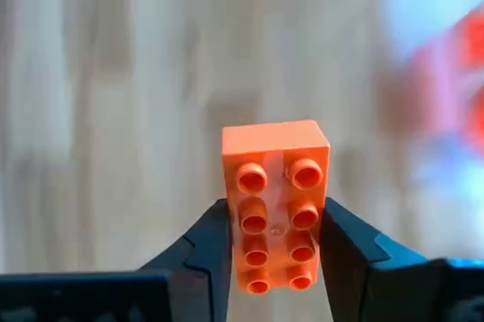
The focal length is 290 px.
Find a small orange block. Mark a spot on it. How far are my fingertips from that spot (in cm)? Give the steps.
Where the fingertips would meet: pixel (272, 211), depth ≈ 10.9 cm
Small orange block: pixel (277, 152), depth ≈ 8.3 cm
Ahead = object depth − fingertip depth = 8.3 − 10.9 = -2.6 cm
Right of the fingertips ≈ -0.1 cm
Down from the fingertips ≈ -2.1 cm
Straight-line distance = √(ahead² + right² + down²) = √((-2.6)² + (-0.1)² + (-2.1)²) = 3.3 cm
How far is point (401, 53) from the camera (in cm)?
22.2
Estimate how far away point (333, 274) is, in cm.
7.4
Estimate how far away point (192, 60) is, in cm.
19.8
